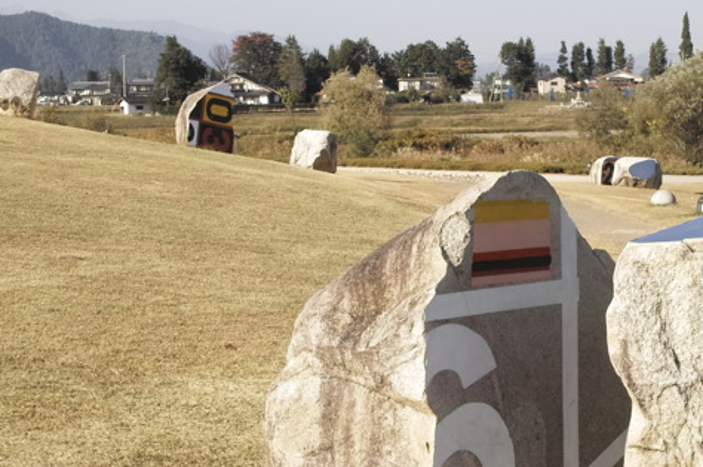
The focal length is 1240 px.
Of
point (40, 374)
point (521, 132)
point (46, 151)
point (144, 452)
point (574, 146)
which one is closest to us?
point (144, 452)

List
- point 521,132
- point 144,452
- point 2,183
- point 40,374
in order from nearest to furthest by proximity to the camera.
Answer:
point 144,452, point 40,374, point 2,183, point 521,132

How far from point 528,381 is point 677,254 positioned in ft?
4.57

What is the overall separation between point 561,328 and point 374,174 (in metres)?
31.1

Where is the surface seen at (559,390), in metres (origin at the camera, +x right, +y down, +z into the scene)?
(1.16, 0.88, 6.79)

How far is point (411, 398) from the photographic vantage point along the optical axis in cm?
637

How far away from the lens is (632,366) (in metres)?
5.54

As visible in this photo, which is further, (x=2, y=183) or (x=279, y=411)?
(x=2, y=183)

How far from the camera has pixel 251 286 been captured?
572 inches

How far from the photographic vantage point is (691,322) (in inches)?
218

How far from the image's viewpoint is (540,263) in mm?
6984

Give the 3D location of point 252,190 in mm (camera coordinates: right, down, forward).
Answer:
(-1777, -770, 22861)

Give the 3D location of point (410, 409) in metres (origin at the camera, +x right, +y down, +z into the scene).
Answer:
(0.31, 0.93, 6.47)

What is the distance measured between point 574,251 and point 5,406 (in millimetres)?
4549

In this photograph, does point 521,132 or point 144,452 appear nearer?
point 144,452

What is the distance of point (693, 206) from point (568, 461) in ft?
71.5

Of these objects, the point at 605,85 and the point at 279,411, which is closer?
the point at 279,411

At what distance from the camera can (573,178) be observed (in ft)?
122

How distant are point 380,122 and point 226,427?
4853 cm

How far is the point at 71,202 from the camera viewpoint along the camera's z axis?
19.0 m

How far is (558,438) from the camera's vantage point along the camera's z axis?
6.76 meters

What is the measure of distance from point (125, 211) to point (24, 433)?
10.4 metres

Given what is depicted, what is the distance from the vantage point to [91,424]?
29.6 ft
